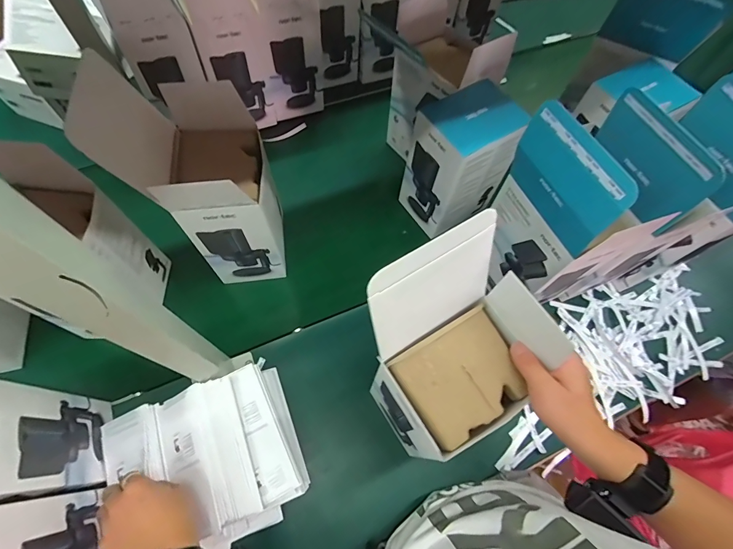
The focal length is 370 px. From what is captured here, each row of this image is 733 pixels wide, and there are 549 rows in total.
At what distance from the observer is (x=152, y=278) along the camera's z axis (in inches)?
24.36

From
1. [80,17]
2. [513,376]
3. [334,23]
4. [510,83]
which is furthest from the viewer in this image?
[510,83]

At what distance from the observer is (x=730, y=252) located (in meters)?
0.792

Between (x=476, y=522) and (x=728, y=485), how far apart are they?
0.894 meters

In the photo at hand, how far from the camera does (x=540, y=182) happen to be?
44.8cm

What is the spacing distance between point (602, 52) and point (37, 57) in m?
1.001

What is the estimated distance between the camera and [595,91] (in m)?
0.631

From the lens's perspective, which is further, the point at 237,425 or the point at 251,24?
the point at 251,24

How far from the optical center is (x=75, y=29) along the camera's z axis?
0.556m

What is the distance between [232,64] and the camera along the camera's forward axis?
68.4 centimetres

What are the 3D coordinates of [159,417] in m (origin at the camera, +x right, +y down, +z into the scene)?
(-0.308, 0.213, 0.548)

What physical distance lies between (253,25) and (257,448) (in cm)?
69.5

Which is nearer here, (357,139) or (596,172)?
(596,172)

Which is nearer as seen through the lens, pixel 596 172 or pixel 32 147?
pixel 596 172

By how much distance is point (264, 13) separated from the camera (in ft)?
2.098

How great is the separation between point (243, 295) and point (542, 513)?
0.661 meters

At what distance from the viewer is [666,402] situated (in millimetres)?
616

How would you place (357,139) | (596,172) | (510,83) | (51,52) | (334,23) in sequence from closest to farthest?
(596,172) → (51,52) → (334,23) → (510,83) → (357,139)

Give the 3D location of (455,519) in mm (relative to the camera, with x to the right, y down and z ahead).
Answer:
(95, 262, 393)

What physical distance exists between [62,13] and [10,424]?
56.2 cm

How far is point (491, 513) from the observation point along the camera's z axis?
373 millimetres

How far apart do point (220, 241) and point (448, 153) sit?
371 millimetres

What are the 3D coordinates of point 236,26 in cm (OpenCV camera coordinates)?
(-22.5, -42.9, 63.6)
